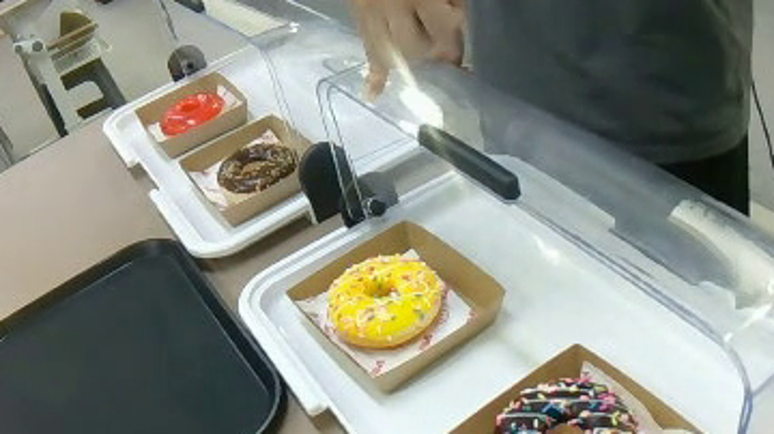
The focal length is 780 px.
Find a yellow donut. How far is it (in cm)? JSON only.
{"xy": [385, 297], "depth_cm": 59.8}
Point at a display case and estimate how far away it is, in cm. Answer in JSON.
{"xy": [620, 265], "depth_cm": 35.1}
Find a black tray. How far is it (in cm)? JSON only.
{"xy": [119, 392], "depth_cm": 64.9}
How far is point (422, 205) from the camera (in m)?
0.716
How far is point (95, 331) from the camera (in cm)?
72.1
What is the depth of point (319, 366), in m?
0.602
